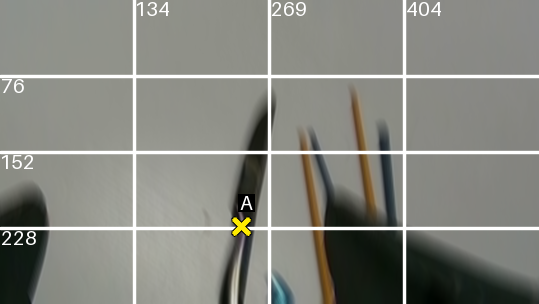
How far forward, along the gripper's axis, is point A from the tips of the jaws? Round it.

13 cm

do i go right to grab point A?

yes

